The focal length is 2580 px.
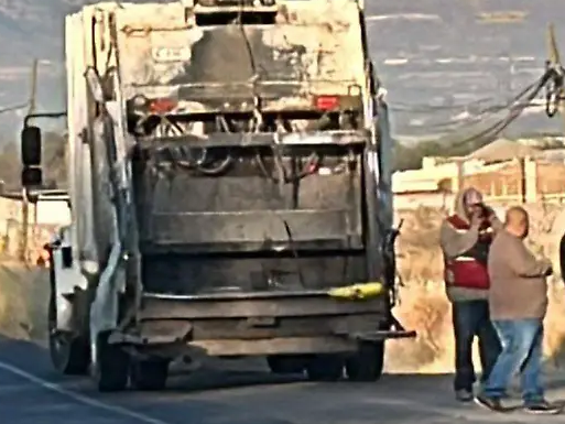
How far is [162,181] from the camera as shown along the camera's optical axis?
24050 mm

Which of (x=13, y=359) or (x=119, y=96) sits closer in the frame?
(x=119, y=96)

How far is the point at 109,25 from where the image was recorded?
81.0ft

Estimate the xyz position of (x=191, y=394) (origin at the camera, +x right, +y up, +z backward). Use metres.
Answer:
(-0.87, -1.74, -24.48)

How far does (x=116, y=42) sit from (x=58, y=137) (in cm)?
530

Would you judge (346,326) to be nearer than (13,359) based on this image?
Yes

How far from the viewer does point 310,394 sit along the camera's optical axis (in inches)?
943

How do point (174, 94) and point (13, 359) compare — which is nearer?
point (174, 94)

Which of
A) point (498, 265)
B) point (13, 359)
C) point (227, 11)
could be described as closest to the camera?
point (498, 265)

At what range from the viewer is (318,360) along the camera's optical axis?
26132mm

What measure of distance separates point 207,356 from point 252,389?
1146mm

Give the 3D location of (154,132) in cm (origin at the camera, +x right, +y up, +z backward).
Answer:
(-119, 74, -2406)

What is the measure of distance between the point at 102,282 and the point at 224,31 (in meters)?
2.71

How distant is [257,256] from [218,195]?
2.20 ft

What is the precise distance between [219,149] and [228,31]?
1507 millimetres

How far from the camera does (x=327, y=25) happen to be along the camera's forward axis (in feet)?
82.3

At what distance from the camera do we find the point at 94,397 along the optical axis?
24.5 metres

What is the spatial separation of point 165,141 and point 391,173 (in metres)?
2.21

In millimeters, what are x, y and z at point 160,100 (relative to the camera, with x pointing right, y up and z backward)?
(-1144, 1041, -24189)

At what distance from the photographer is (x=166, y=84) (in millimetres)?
24488

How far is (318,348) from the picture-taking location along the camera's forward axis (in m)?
24.0

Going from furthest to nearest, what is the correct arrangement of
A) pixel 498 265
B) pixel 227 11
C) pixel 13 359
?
pixel 13 359 → pixel 227 11 → pixel 498 265

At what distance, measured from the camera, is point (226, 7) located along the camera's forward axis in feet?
82.5
